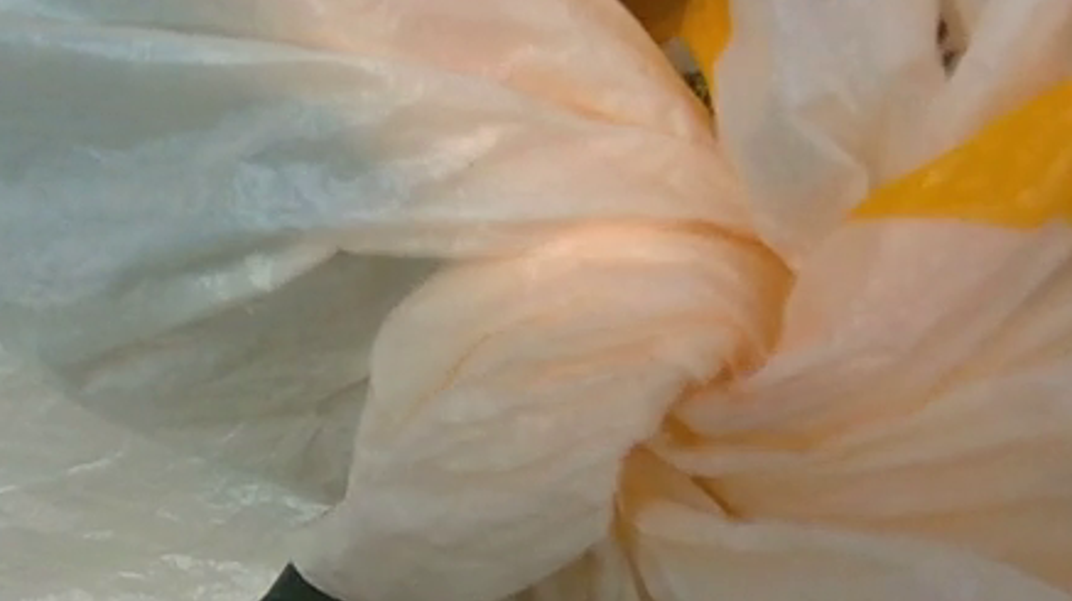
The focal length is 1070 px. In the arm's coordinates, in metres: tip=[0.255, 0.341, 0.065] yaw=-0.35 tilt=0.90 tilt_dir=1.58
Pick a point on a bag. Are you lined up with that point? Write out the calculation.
Bag: pixel (881, 386)
Spot straight below the gripper: (489, 491)
Offset right in the picture ≈ 0.065 m
Offset up in the picture ≈ 0.023 m
Picture right, in the arm's axes = (cos(yaw), sin(yaw)) = (cos(-0.35), sin(-0.35)) = (0.939, -0.343)
Picture up, in the arm's axes = (-sin(yaw), cos(yaw)) = (0.343, 0.939)
Move = offset right × picture right + offset up × picture up = 0.065 × (0.939, -0.343) + 0.023 × (0.343, 0.939) = (0.069, -0.001) m
Goal = tip + move = (0.255, 0.341) + (0.069, -0.001) = (0.324, 0.340) m
Length of the move = √(0.069² + (-0.001)²) = 0.069 m
Lined up (within 0.02 m)? 0.069 ≥ 0.02, so no
